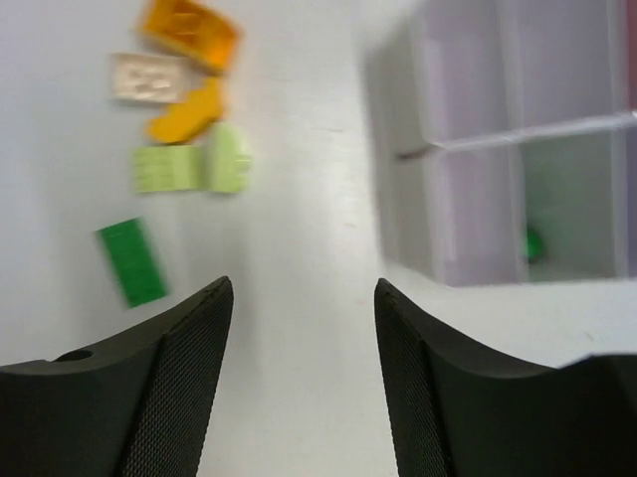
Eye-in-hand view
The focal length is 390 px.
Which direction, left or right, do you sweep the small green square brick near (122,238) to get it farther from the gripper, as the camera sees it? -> left
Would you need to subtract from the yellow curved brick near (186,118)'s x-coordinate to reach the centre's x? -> no
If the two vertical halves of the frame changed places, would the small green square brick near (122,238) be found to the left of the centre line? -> no
